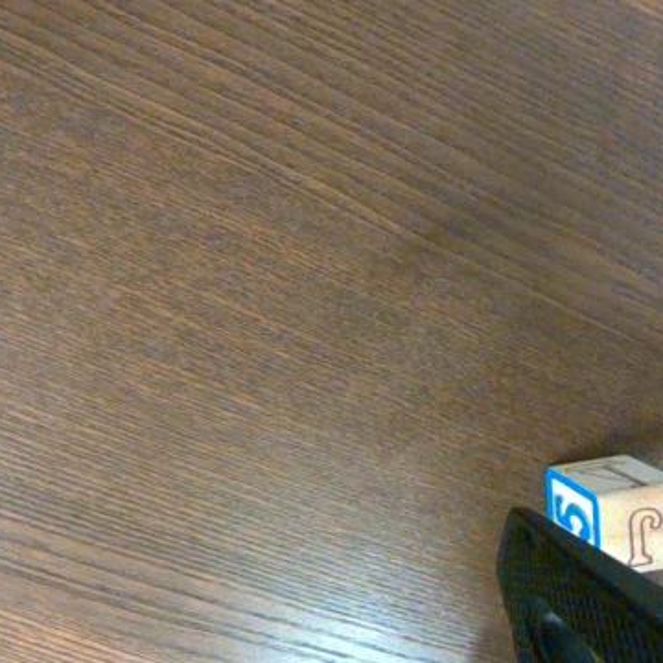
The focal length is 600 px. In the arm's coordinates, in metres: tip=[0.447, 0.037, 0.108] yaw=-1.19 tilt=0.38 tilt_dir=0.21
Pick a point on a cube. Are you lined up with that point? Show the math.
Cube: pixel (614, 498)
Going straight down, the gripper lands at: (219, 401)
Error right in the picture ≈ 0.127 m
Error up in the picture ≈ -0.026 m
Picture right, in the arm's axes = (cos(yaw), sin(yaw)) = (cos(-1.19), sin(-1.19)) = (0.372, -0.928)
Picture up, in the arm's axes = (-sin(yaw), cos(yaw)) = (0.928, 0.372)
Move = error right * picture right + error up * picture up = 0.127 * (0.372, -0.928) + (-0.026) * (0.928, 0.372) = (0.023, -0.128) m
New position = tip + move = (0.447, 0.037) + (0.023, -0.128) = (0.470, -0.091) m
Length of the move = sqrt(0.023^2 + (-0.128)^2) = 0.130 m
Lined up (within 0.02 m)? 0.130 >= 0.02, so no
